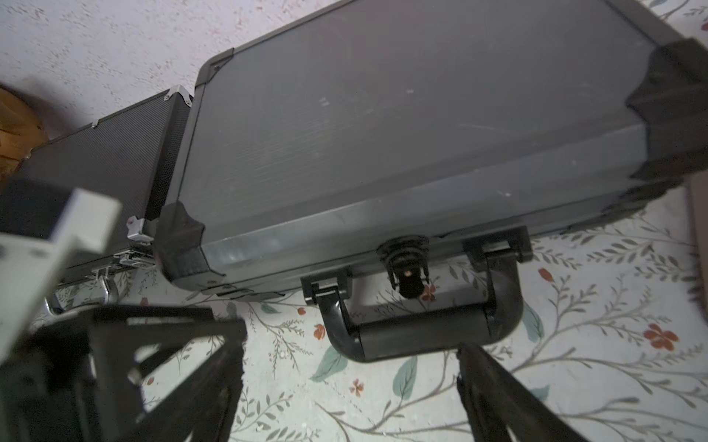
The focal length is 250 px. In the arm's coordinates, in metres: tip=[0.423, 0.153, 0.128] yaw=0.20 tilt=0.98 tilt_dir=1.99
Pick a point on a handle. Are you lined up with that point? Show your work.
Handle: at (480, 324)
Spot straight below the gripper: (392, 357)
Gap right in the picture ≈ 0.061 m
Gap up in the picture ≈ 0.018 m
Picture right, in the arm's axes = (cos(yaw), sin(yaw)) = (cos(0.20), sin(0.20)) = (0.980, 0.199)
Picture up, in the arm's axes = (-sin(yaw), cos(yaw)) = (-0.199, 0.980)
Move = gap right * picture right + gap up * picture up = 0.061 * (0.980, 0.199) + 0.018 * (-0.199, 0.980) = (0.056, 0.030) m
Goal = tip + move = (0.423, 0.153) + (0.056, 0.030) = (0.479, 0.183) m
Length of the move = sqrt(0.056^2 + 0.030^2) = 0.064 m
Lined up (within 0.02 m)? 0.064 >= 0.02, so no
